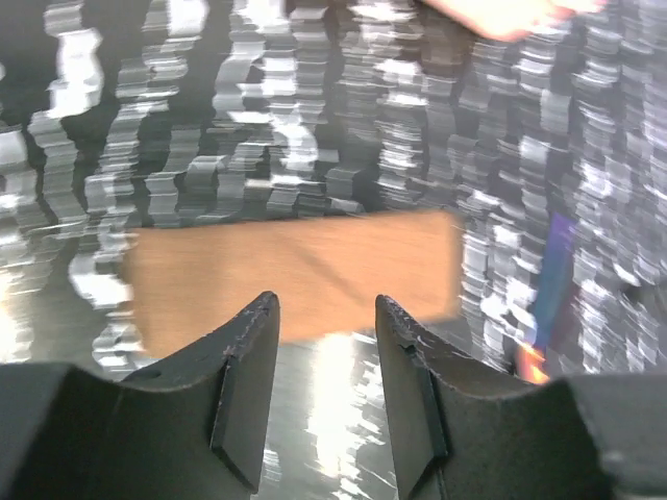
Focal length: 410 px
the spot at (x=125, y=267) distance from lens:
24 centimetres
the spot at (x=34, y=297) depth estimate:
22 centimetres
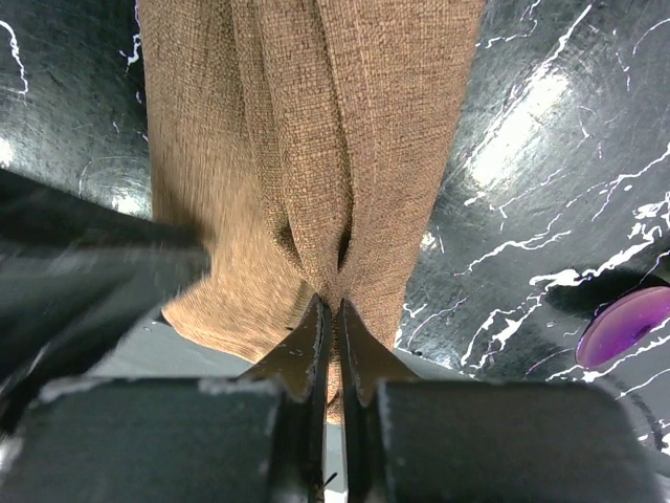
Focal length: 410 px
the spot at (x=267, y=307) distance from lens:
17 centimetres
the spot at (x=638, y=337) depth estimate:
19 centimetres
